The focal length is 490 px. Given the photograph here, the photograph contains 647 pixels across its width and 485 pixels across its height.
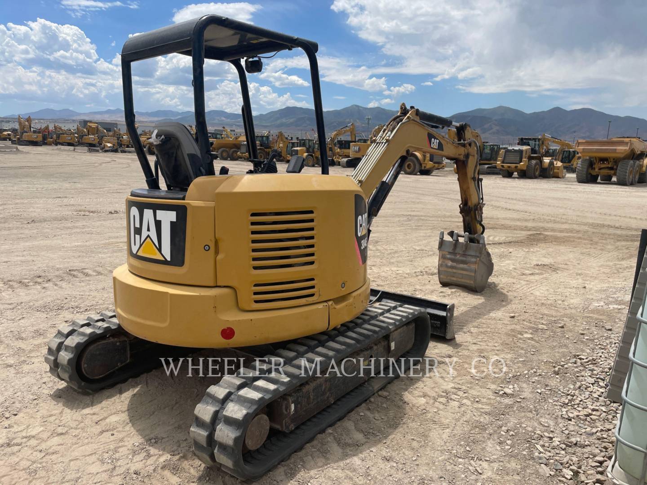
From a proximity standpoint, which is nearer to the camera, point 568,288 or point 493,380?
point 493,380

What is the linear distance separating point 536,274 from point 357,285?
18.2ft

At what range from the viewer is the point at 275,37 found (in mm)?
4176

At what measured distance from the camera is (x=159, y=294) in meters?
3.51

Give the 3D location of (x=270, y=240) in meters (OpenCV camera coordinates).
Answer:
(-0.38, -0.02, 3.51)

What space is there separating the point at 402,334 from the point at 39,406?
129 inches

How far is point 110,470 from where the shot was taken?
334 centimetres

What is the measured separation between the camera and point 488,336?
5812mm

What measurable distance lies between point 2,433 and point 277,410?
7.16ft

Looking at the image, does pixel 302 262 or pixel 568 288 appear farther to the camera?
pixel 568 288

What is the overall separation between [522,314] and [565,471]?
11.1ft

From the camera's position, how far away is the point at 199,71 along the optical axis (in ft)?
11.6

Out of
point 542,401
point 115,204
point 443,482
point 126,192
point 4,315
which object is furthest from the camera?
point 126,192

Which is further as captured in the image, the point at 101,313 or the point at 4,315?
the point at 4,315

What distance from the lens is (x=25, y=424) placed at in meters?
3.87

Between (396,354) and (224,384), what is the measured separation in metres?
2.06

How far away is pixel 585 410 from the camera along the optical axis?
4160 millimetres

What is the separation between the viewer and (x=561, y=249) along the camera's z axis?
10562 mm

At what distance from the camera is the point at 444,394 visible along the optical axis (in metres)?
4.42

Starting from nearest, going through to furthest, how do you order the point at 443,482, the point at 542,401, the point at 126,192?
the point at 443,482 < the point at 542,401 < the point at 126,192

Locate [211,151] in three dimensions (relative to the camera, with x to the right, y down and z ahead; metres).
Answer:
(-0.88, -0.72, 3.89)

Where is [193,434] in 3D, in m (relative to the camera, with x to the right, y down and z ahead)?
(-0.83, 1.22, 3.13)

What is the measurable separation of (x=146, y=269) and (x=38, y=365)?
83.5 inches
